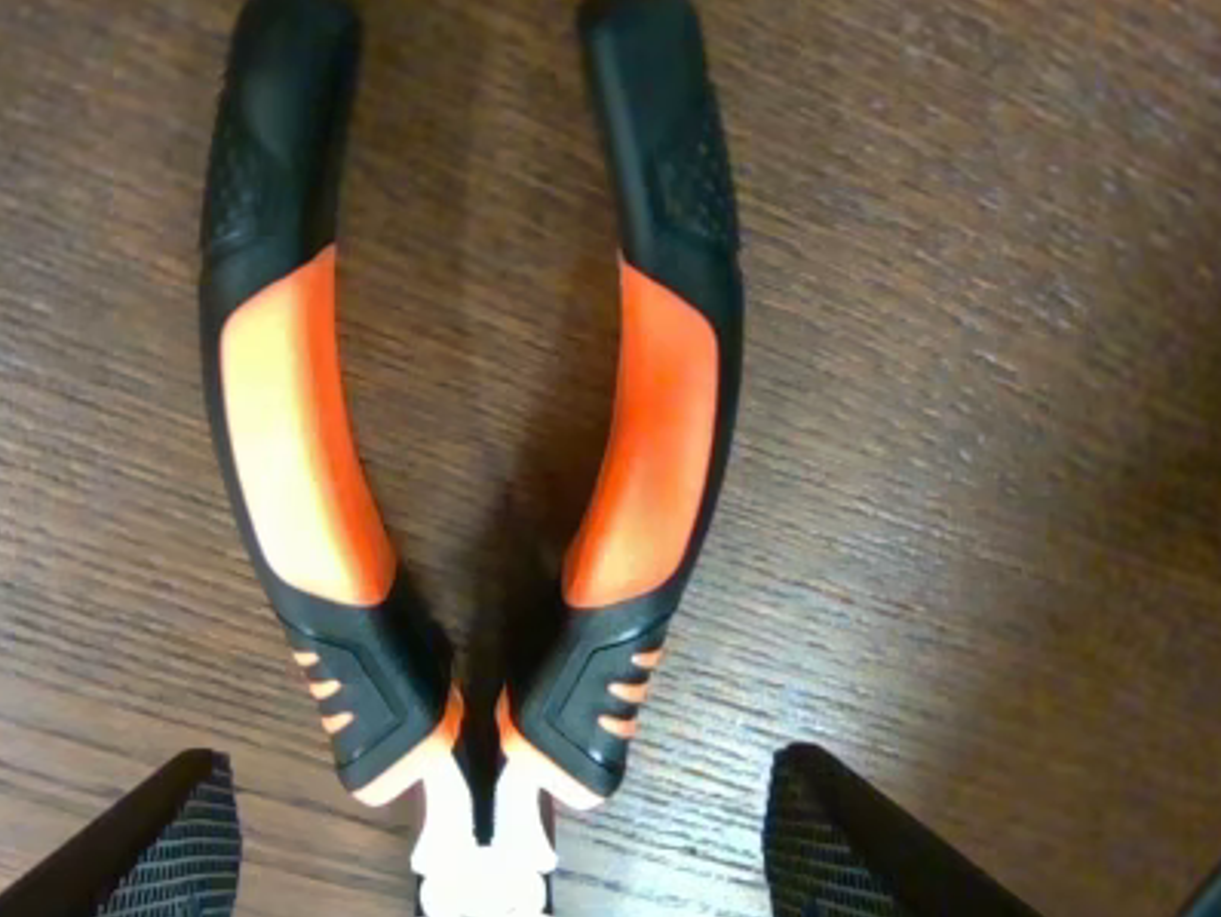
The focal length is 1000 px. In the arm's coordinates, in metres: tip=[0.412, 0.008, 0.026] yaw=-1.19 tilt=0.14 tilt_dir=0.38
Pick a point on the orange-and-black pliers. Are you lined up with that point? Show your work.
Orange-and-black pliers: at (372, 654)
Going straight down, the gripper lands at: (501, 669)
Gap right in the picture ~ -0.014 m
Gap up in the picture ~ 0.007 m
Picture right, in the arm's axes = (cos(yaw), sin(yaw)) = (cos(-1.19), sin(-1.19)) = (0.372, -0.928)
Picture up, in the arm's axes = (-sin(yaw), cos(yaw)) = (0.928, 0.372)
Move = gap right * picture right + gap up * picture up = -0.014 * (0.372, -0.928) + 0.007 * (0.928, 0.372) = (0.001, 0.016) m
Goal = tip + move = (0.412, 0.008) + (0.001, 0.016) = (0.413, 0.024) m
Distance to move = sqrt(0.001**2 + 0.016**2) = 0.016 m
Lined up (within 0.02 m)? 0.016 < 0.02, so yes
